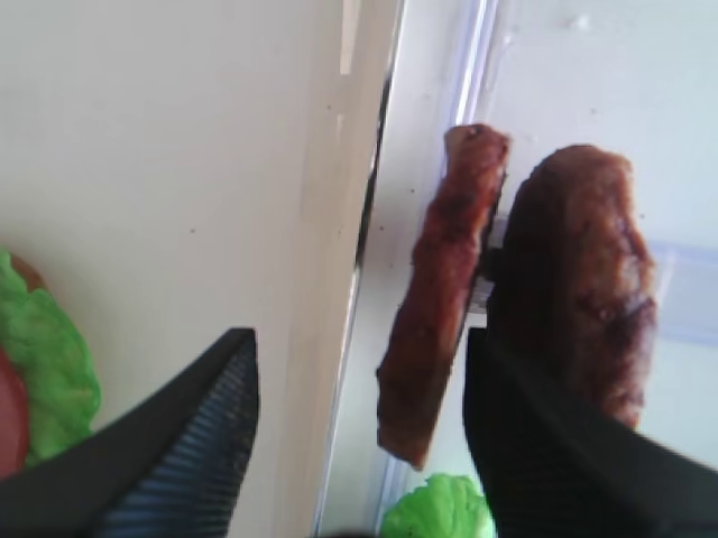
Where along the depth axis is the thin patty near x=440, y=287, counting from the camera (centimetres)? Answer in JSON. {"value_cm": 10.7}
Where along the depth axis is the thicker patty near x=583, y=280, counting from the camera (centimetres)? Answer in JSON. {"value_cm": 10.5}
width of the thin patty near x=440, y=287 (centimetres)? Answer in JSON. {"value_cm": 1.2}
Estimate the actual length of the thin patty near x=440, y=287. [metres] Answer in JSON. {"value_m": 0.077}
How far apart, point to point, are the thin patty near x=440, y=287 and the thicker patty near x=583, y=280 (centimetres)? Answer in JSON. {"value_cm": 2.7}
